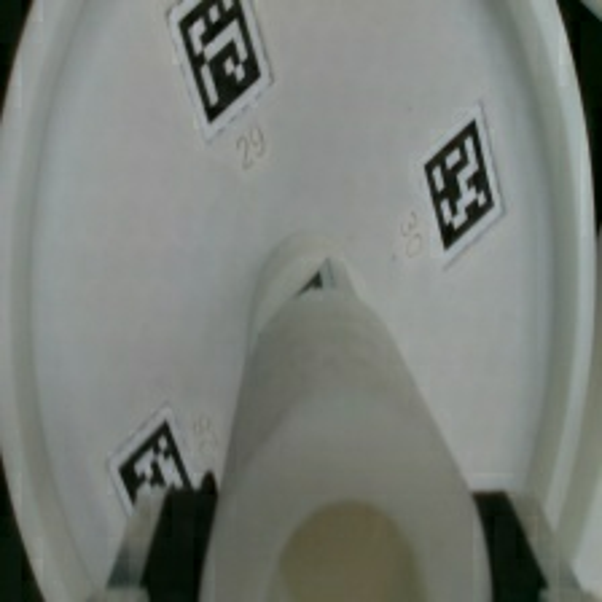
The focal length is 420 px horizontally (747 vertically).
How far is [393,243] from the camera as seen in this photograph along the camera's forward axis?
0.517ft

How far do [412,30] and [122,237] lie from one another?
10.9 cm

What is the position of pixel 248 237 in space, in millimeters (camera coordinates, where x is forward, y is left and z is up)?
(151, 20, 12)

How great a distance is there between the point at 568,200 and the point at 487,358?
1.68 inches

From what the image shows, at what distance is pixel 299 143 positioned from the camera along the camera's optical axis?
0.490ft

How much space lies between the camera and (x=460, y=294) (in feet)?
0.534

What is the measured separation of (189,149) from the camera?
14.5 centimetres

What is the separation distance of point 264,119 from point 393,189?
4.9 cm

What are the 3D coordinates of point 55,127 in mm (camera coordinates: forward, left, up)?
(139, 81, 31)

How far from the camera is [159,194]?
5.75 inches

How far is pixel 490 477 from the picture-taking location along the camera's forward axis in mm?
173

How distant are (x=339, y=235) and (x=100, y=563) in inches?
4.42

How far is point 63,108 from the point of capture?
0.139m

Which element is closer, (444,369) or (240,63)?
(240,63)

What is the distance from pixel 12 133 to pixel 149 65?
41 millimetres

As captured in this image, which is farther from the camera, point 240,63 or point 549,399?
point 549,399

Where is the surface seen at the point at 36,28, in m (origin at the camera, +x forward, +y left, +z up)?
(0.124, 0.078, 0.044)

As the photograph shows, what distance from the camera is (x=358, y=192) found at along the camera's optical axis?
15.4cm

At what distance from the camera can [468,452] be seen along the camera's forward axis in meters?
0.171

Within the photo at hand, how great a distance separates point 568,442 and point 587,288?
0.108 feet
